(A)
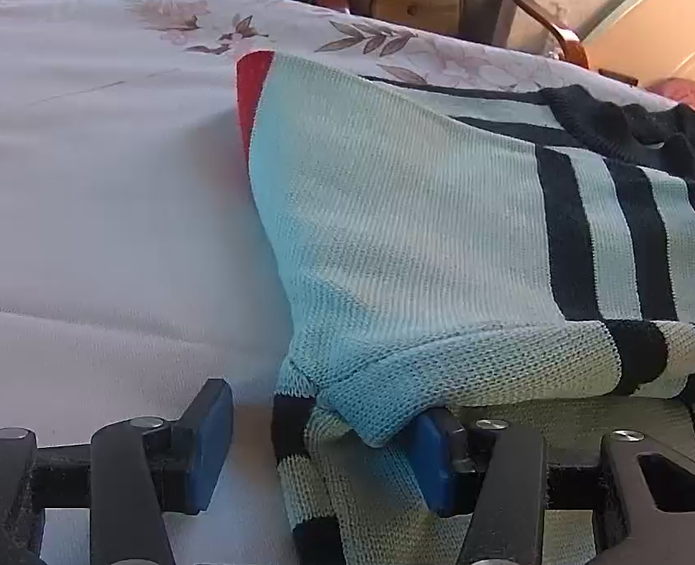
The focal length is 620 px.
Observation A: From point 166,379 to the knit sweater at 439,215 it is 3.7 inches.
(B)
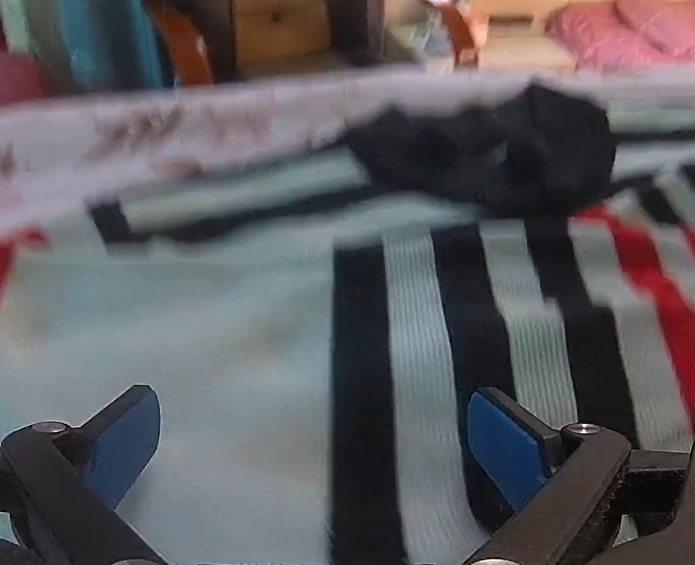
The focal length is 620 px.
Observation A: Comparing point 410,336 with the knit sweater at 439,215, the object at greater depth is the knit sweater at 439,215.
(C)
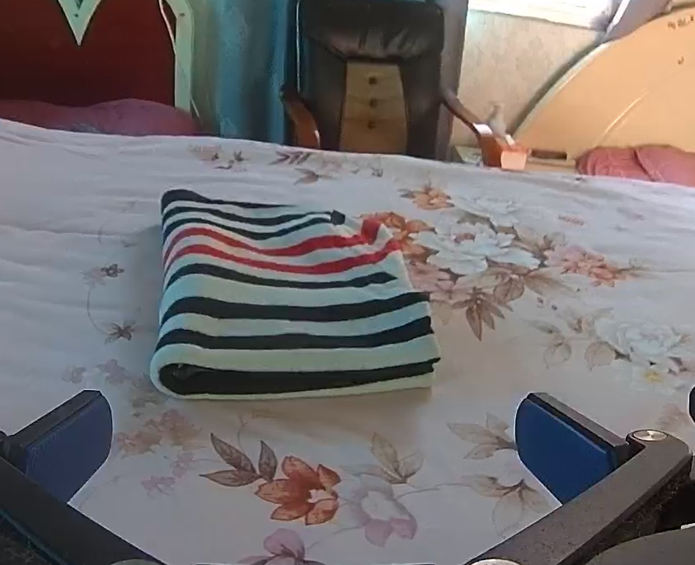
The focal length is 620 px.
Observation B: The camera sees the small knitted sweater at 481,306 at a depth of 8.0 inches.
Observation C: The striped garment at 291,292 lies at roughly 20.5 inches from the camera.
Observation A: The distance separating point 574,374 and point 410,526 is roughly 2.1 inches.
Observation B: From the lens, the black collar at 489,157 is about 11.2 inches away.
